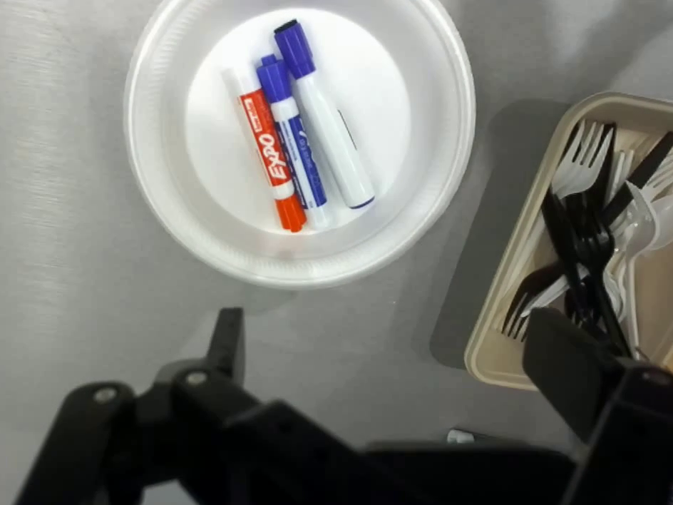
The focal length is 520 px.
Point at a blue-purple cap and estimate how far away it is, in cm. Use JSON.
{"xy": [296, 50], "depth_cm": 32.3}
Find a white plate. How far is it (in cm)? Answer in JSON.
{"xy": [294, 267], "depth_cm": 38.5}
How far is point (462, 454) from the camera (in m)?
0.094
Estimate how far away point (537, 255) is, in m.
0.395
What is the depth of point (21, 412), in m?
0.472
